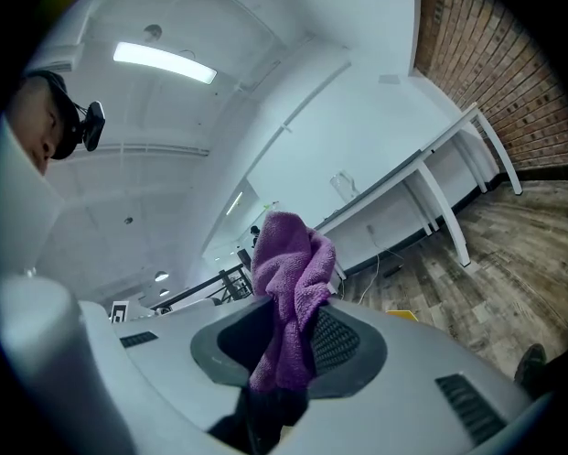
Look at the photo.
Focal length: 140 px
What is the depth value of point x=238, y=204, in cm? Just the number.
316.1
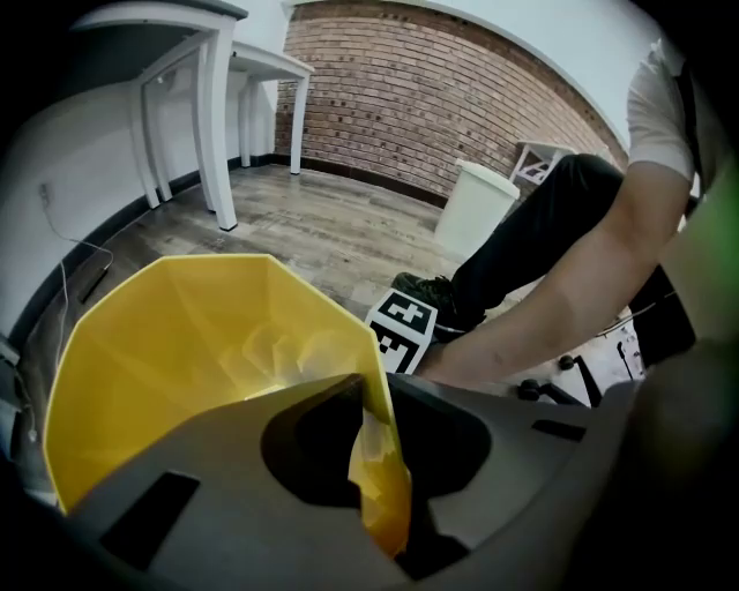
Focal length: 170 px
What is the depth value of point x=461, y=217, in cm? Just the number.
73.4
